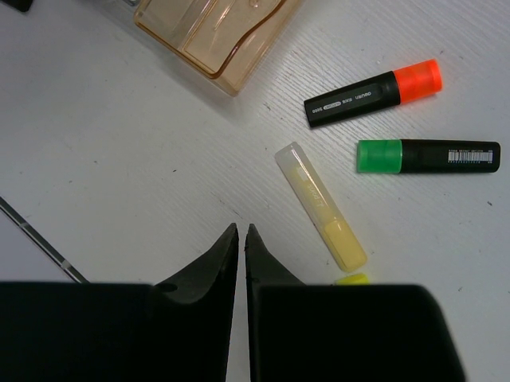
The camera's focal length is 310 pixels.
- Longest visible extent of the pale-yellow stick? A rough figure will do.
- Around 12 cm
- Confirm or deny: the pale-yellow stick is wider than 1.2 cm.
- Yes
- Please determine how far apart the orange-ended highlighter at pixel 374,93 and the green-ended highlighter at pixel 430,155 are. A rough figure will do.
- Around 6 cm
